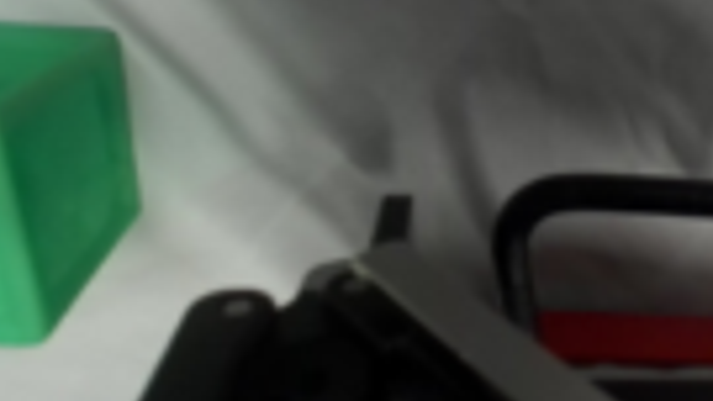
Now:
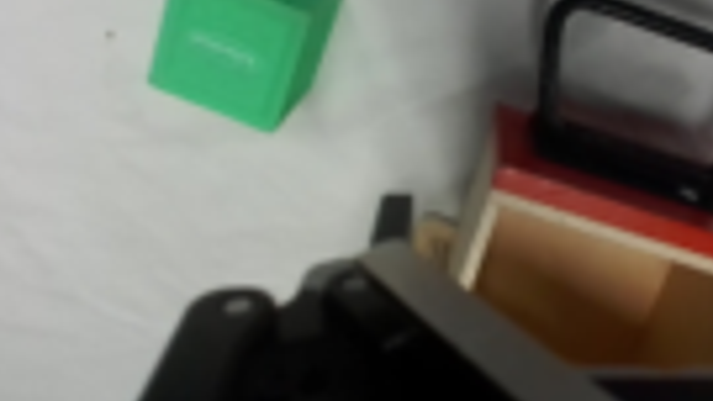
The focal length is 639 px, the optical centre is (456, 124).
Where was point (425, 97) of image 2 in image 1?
[325, 162]
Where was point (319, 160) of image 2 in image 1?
hidden
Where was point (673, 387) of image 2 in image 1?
on the gripper
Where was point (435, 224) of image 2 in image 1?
hidden
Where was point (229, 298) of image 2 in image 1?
on the gripper
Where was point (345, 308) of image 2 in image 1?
on the gripper
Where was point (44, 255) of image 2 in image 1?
out of view
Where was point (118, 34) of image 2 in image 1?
out of view
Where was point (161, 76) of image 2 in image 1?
out of view
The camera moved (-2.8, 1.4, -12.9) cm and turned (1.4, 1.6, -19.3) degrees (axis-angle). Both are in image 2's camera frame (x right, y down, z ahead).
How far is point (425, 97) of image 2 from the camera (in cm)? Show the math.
Match in image 1: (325, 162)
Lens distortion: small
With the camera's turn undone = (325, 162) rotated by (-1.4, -1.6, 19.3) degrees = (299, 129)
Disparity in x = 299 - 425 = -126 px
Pixels from centre = 299 - 456 = -157 px
Depth = (focal length * move right - pixels from centre * move ahead) / disparity = (639 * (-2.8) - (-157) * (-12.9)) / (-126) = (-1789.2 - 2025.3) / (-126) = -3814.5 / (-126) = 30.3 cm
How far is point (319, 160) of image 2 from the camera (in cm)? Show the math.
Match in image 1: hidden, so can't triangulate
Estimated depth ~ 32.2 cm
